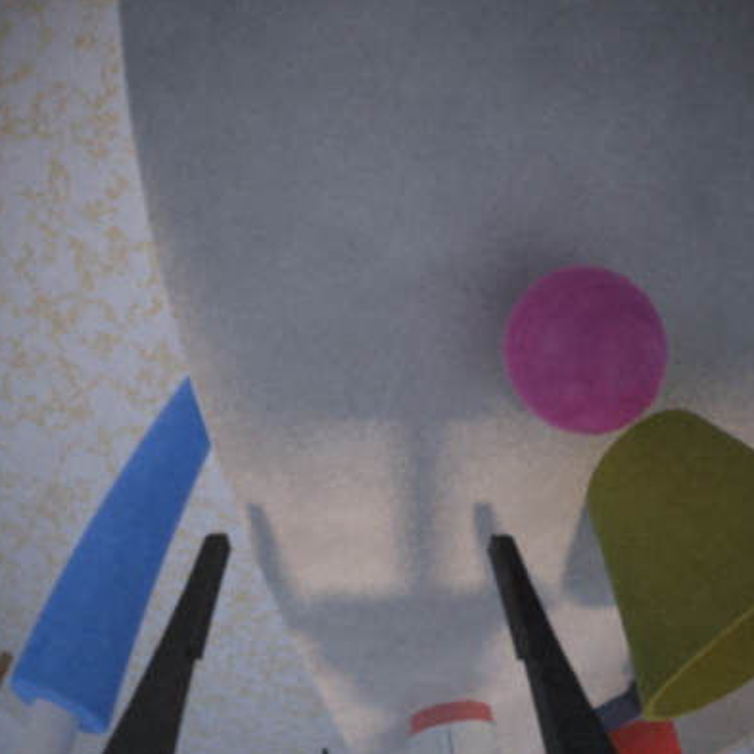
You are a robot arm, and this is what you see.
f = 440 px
Prompt: Is the ball less than 5 cm from the gripper's fingertips? Write 1 for yes and 0 for no.
Response: 0

Prompt: Tell me how to nudge the arm so it's aiming right at the bowl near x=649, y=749.
Response: 26.6 cm to the right and 32.2 cm down in the gripper frame.

Prompt: how should u move the fingers to reach point x=582, y=229 (side, height, depth)
Response: Estimate: 6.2 cm to the right, 8.1 cm up and 3.3 cm forward.

Prompt: hmm, the cup near x=712, y=557... left of my hand or right?
Response: For the cup near x=712, y=557, it's right.

Prompt: Am I, at my fingertips, closer than 5 cm to point x=488, y=183? Write 1 for yes and 0 for no.
Response: 0

